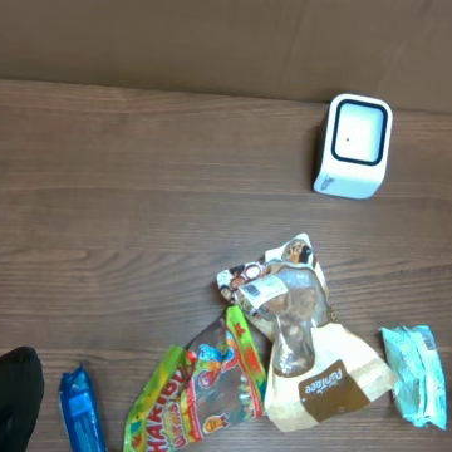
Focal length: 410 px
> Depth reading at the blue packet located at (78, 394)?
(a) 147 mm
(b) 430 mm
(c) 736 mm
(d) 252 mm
(b)
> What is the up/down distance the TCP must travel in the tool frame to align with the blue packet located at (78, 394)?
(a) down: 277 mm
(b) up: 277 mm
(a)
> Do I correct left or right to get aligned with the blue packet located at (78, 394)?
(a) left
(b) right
(a)
